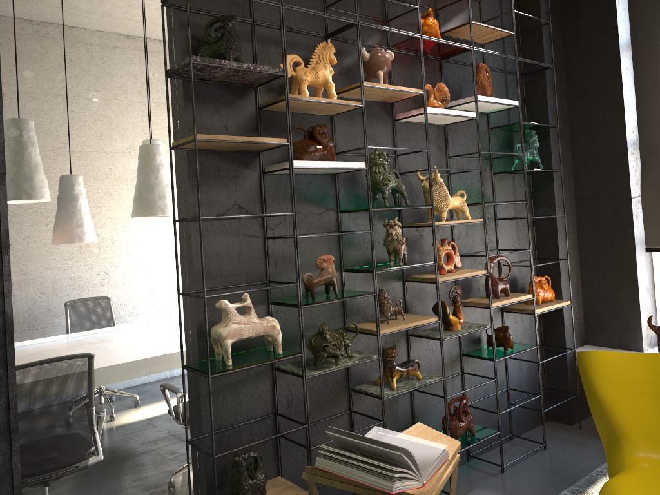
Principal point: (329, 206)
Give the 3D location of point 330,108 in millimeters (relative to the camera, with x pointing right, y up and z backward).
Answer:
(5, 525, -3064)

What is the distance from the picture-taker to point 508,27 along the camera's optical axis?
4450 mm

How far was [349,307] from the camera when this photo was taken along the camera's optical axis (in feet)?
10.7

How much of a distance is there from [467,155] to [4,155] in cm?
267

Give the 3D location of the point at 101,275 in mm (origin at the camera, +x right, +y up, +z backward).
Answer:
(-995, -302, -2482)

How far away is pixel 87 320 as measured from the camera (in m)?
2.44

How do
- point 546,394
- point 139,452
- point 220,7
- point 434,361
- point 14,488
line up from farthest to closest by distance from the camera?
point 546,394 > point 434,361 > point 220,7 > point 139,452 > point 14,488

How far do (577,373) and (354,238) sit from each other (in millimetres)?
2381

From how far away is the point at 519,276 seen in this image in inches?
171

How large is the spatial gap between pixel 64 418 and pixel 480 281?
2.76 meters

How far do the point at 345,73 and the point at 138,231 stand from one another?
1.52 metres

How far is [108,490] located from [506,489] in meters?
2.29

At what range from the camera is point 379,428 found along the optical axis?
2.77 m

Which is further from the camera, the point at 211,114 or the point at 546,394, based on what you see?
the point at 546,394

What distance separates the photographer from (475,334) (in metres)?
3.97

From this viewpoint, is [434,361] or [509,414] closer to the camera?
[434,361]

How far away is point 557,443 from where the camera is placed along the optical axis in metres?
4.04

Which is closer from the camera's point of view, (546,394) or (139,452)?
(139,452)

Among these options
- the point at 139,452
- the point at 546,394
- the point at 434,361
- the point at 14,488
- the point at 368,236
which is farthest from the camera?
the point at 546,394

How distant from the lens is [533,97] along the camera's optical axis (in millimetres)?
4500

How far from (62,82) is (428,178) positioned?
6.54ft

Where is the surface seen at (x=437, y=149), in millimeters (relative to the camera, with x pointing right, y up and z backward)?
(722, 383, -3834)

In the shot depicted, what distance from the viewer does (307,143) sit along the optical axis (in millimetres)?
2908
